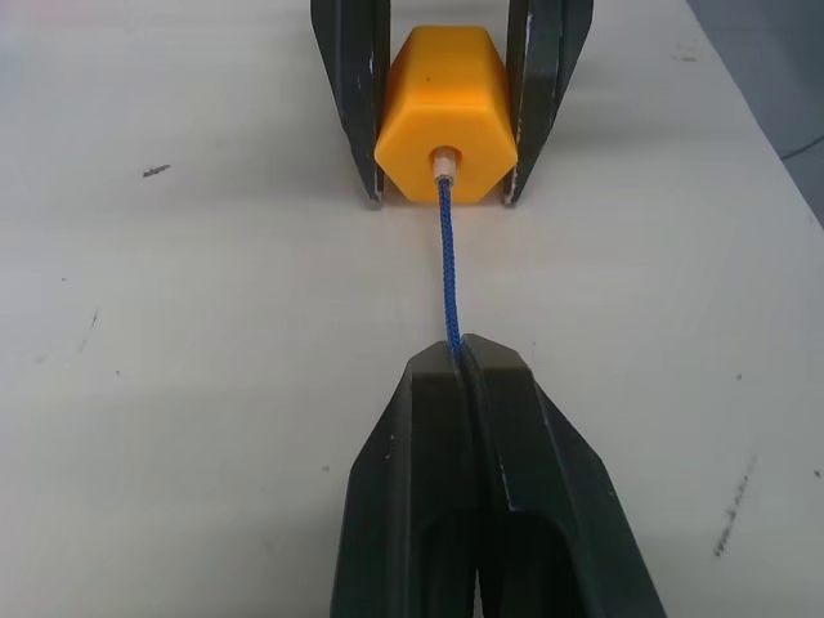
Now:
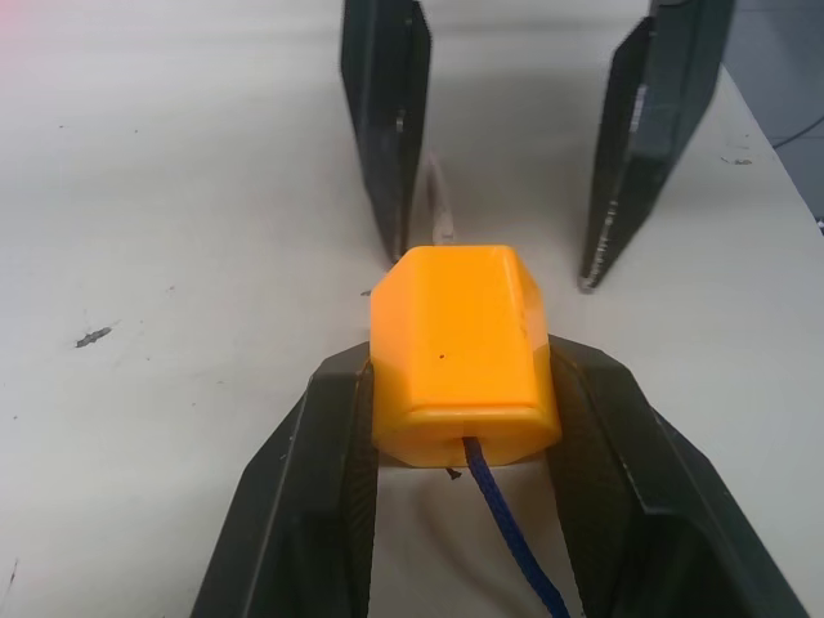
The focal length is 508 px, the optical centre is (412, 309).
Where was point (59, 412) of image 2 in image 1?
[136, 220]
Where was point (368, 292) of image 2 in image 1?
hidden
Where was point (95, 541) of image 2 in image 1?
[165, 300]
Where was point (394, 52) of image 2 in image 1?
out of view
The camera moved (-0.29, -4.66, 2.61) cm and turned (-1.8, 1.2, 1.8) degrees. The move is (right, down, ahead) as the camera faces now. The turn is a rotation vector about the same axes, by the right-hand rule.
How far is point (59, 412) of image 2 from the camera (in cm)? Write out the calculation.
Same point in image 1: (136, 220)
Lens distortion: small
With the camera's turn undone = (136, 220) rotated by (1.8, -1.2, -1.8) degrees = (117, 211)
Parallax in y = 211 - 412 = -201 px
Pixels from centre = 211 - 309 = -98 px
Depth = (focal length * move down - pixels from centre * move ahead) / parallax = (508 * (-4.66) - (-98) * 2.61) / (-201) = (-2367.28 - (-255.78)) / (-201) = -2111.5 / (-201) = 10.5 cm
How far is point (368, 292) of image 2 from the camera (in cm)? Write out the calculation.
Same point in image 1: hidden, so can't triangulate
Depth ≈ 11.3 cm
